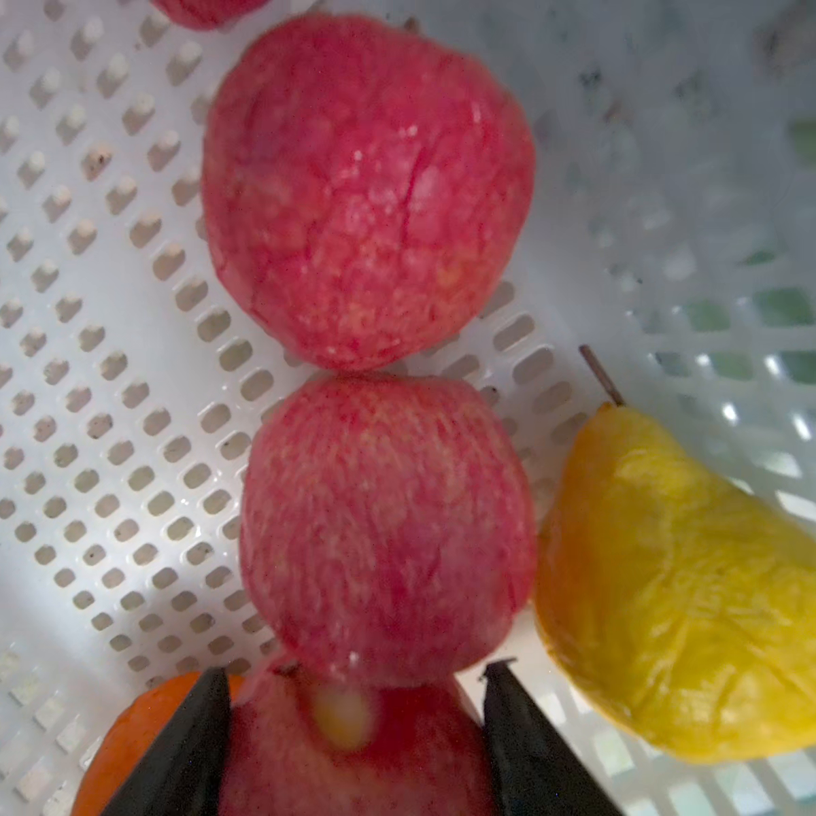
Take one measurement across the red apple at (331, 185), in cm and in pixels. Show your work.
Actual size: about 5.1 cm
Endpoints: (205, 134), (509, 257)
Apparent size = sqrt((509 - 205)^2 + (257 - 134)^2) = 328 px
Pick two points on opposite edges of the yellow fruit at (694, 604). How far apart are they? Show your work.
Actual size: about 4.5 cm
Endpoints: (610, 718), (766, 507)
Apparent size = sqrt((766 - 610)^2 + (718 - 507)^2) = 262 px
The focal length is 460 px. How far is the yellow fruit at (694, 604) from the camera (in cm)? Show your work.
Depth = focal length * actual size / apparent size = 460 * 4.5 / 262 = 7.9 cm
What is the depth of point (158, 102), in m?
0.11
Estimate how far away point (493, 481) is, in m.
0.08
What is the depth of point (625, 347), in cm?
10.3
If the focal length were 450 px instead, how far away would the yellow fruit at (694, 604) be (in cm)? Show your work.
Depth = focal length * actual size / apparent size = 450 * 4.5 / 262 = 7.7 cm
